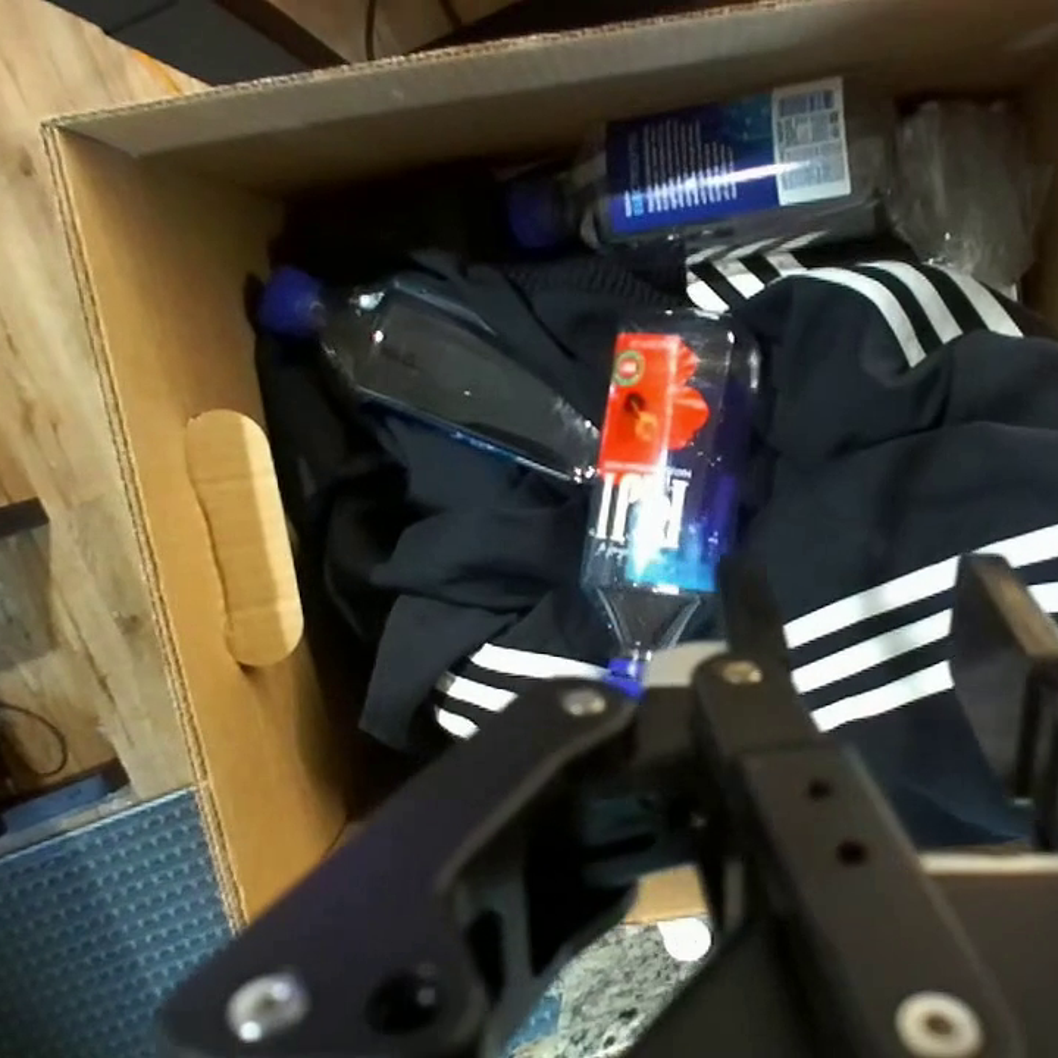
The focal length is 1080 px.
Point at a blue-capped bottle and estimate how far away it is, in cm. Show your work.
Position in the image: (682, 387)
Endpoints: (595, 490), (737, 512)
Size in the image = √((737 - 595)² + (512 - 490)²) = 144 px
Real size ≈ 6.6 cm
Depth = focal length × real size / size in the image = 1080 × 6.6 / 144 = 49.5 cm
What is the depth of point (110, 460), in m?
1.525
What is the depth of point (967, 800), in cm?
43.6
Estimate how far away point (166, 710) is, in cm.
159.2
